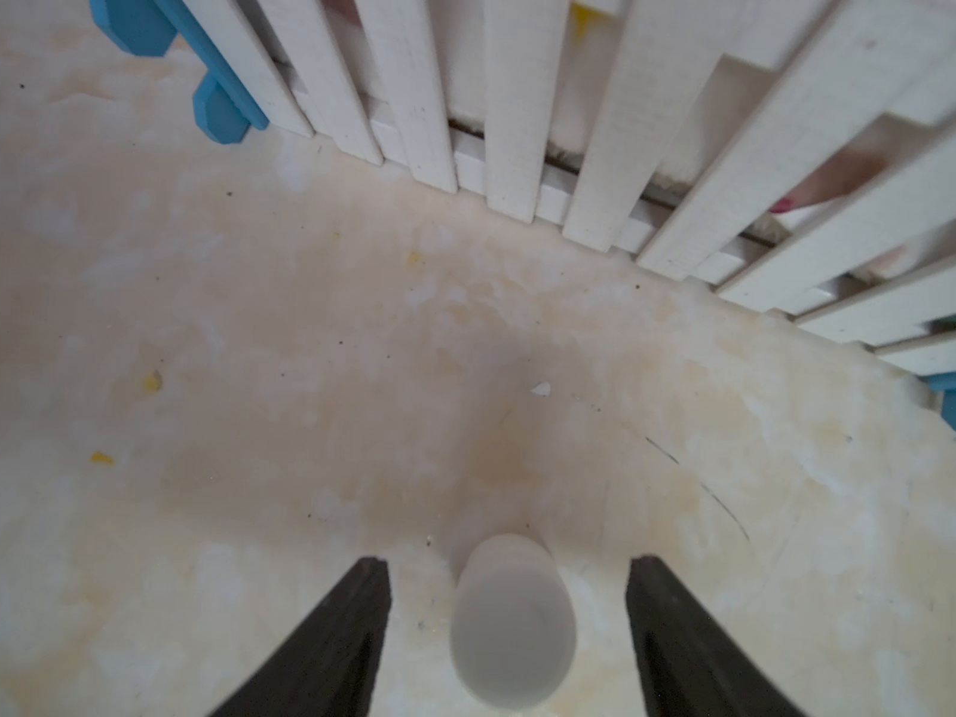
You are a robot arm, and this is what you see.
| Wrist-cam up/down from the gripper's centerline toward the white paint can | down |
| the white paint can depth from viewpoint (mm) | 106 |
